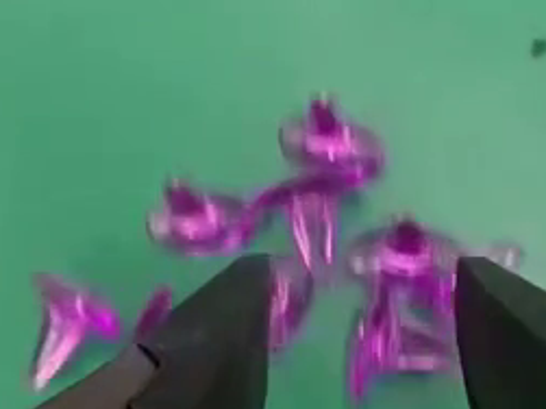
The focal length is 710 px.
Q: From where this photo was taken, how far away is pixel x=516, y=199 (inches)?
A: 5.9 inches, roughly.
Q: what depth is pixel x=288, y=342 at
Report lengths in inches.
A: Depth: 5.7 inches.
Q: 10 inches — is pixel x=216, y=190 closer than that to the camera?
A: yes
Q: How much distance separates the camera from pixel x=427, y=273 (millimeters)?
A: Pixel x=427, y=273 sits about 143 millimeters away.
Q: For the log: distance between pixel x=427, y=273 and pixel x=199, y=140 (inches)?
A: It's about 2.5 inches.
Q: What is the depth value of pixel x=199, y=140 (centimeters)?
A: It's about 16.9 centimeters away.
